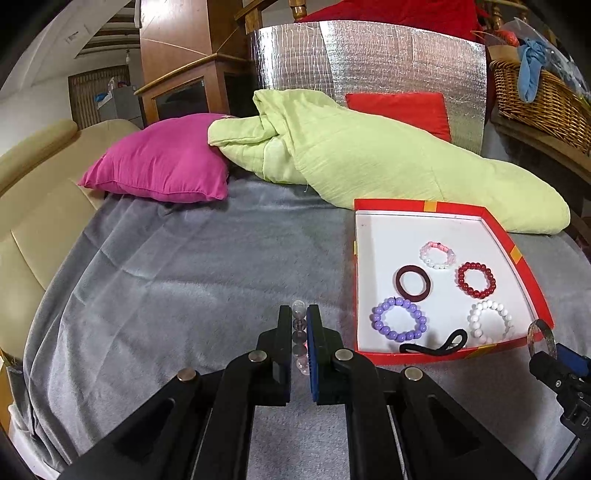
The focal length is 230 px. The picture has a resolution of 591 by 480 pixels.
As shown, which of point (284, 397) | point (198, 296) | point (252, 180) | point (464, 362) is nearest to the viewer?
point (284, 397)

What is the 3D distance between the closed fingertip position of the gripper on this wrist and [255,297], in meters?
0.144

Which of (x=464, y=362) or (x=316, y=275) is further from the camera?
(x=316, y=275)

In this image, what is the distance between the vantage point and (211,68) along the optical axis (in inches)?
22.49

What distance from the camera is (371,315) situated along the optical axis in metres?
0.228

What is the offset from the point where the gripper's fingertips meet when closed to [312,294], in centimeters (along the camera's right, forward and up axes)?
(2.0, 13.1, -1.4)

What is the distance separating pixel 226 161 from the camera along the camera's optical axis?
1.460ft

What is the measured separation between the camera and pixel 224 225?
420mm

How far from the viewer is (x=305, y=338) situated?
12.0cm

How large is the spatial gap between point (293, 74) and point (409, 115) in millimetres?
493

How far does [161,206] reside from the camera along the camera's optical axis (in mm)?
459

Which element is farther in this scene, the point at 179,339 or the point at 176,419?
the point at 179,339

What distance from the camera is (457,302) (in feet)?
0.700

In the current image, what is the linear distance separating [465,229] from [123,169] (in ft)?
2.271

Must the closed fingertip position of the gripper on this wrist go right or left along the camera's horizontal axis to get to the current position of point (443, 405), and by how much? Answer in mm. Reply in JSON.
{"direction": "right", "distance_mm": 44}

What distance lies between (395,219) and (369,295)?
0.168 metres

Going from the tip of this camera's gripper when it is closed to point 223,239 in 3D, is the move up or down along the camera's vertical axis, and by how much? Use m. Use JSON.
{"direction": "up", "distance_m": 0.059}

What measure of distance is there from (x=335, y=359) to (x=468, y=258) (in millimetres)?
301

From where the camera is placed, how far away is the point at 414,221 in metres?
0.337

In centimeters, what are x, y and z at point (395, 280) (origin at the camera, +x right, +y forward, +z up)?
(12.2, 25.8, -3.3)

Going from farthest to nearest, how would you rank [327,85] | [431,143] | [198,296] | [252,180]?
[327,85]
[252,180]
[431,143]
[198,296]

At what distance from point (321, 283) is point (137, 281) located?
0.307 m

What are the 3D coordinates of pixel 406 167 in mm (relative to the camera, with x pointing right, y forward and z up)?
(190, 334, 147)

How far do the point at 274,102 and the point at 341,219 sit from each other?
0.274 metres

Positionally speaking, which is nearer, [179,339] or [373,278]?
[179,339]

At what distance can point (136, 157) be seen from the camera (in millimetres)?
376

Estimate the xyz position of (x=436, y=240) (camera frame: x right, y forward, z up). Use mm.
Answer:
(214, 297, 20)
